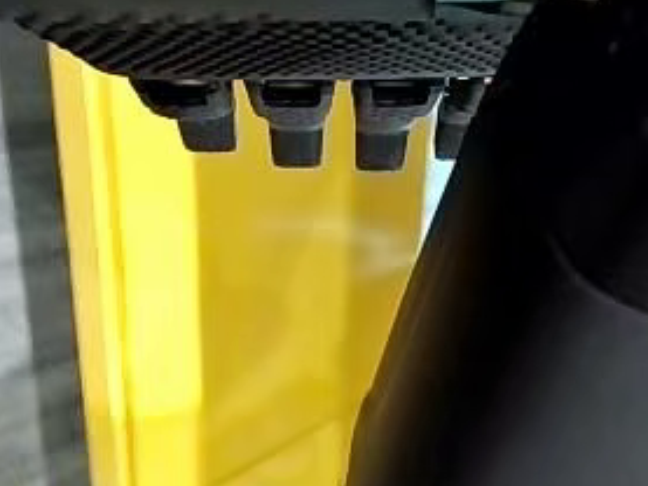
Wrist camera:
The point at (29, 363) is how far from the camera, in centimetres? 75.6 cm
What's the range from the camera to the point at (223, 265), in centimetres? 63.9 cm
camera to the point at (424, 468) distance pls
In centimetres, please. 8.1 cm
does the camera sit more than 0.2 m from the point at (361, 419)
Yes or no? No
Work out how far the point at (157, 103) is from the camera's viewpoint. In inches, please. 5.9 in
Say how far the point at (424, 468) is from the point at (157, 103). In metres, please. 0.099 m
